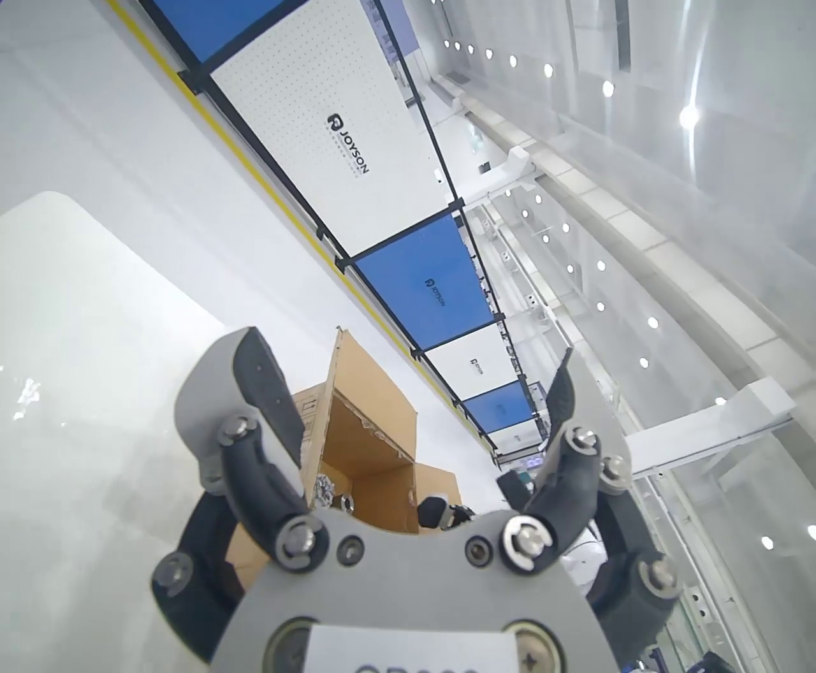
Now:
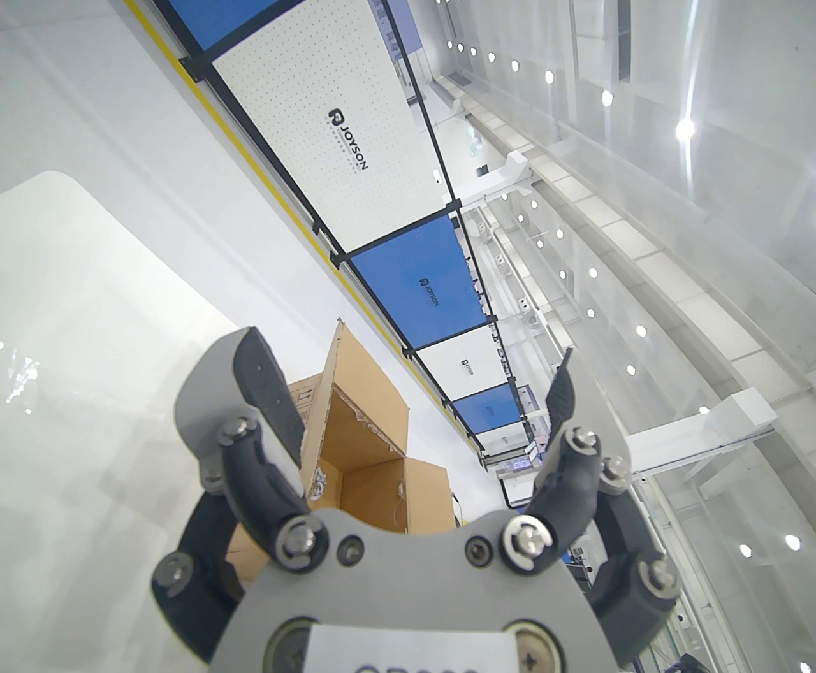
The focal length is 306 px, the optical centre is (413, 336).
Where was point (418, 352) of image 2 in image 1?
[426, 353]
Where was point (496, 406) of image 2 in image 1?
[508, 404]
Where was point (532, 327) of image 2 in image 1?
[541, 323]
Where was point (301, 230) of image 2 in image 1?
[305, 236]
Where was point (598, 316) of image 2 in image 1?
[608, 309]
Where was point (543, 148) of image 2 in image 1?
[545, 142]
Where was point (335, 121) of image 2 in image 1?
[334, 126]
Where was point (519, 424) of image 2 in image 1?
[531, 422]
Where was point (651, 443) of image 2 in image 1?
[665, 437]
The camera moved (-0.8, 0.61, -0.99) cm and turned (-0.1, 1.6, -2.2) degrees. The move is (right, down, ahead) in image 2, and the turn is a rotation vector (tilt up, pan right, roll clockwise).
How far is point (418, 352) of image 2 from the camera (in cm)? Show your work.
Match in image 1: (426, 353)
Lens distortion: small
Without the rotation = (426, 353) rotated by (0.1, -1.6, 2.2) degrees = (417, 353)
Disparity in x = 417 - 418 = -1 px, too small to triangulate
Depth by eye ≈ 371.9 cm
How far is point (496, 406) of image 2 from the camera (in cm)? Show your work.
Match in image 1: (508, 404)
Lens distortion: small
Without the rotation = (508, 404) rotated by (0.1, -1.6, 2.2) degrees = (496, 406)
Disparity in x = 496 - 496 = 0 px, too small to triangulate
Depth by eye ≈ 474.1 cm
